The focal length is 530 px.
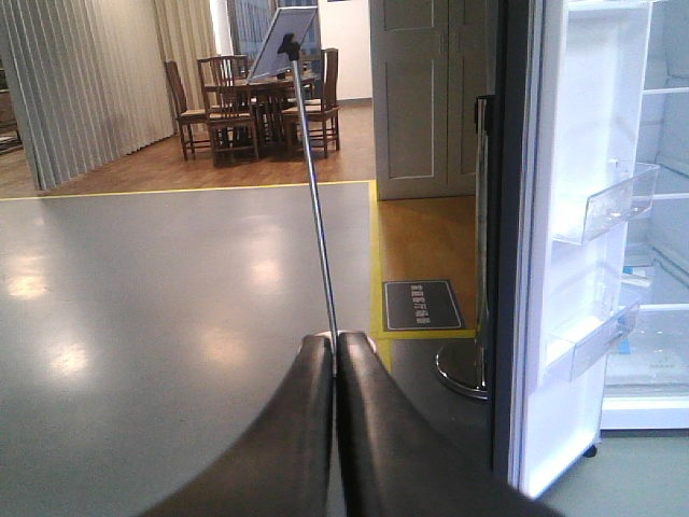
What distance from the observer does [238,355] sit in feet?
6.38

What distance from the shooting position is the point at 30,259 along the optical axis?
10.267ft

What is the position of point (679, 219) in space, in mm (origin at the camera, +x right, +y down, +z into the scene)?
(967, -47, 1492)

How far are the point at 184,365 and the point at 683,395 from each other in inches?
60.09

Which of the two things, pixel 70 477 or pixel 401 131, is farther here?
pixel 401 131

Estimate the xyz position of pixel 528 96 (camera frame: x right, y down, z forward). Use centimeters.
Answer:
(31.1, -22.1, 84.8)

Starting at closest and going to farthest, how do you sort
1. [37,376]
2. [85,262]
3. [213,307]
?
[37,376] < [213,307] < [85,262]

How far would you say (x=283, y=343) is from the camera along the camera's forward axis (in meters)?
2.00

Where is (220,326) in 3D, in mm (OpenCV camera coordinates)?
(-448, 368, 2167)

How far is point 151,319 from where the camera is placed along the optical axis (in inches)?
89.88

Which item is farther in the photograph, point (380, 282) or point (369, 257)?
point (369, 257)

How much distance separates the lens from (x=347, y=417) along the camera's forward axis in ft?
0.31

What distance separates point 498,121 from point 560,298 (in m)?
0.38

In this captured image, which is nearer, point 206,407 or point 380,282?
point 206,407

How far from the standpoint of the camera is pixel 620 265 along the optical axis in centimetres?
112.4

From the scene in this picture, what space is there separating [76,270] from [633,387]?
262.1 cm

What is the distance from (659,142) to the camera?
158.0 cm

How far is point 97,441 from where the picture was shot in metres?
1.57

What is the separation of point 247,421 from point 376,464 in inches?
64.20

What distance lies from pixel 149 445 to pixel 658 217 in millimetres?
1624

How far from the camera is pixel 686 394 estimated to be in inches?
54.59

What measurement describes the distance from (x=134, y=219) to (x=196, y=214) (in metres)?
0.44

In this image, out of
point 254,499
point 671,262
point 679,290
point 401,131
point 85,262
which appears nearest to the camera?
point 254,499
